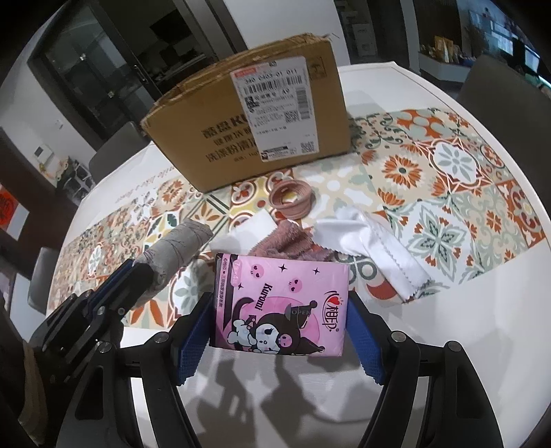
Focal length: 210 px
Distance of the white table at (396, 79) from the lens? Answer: about 333mm
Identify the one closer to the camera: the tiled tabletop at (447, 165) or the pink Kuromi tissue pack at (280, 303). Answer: the pink Kuromi tissue pack
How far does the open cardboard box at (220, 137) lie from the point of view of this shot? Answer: about 223mm
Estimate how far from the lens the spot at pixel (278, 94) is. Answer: about 182mm
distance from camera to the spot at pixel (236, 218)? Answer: about 263mm
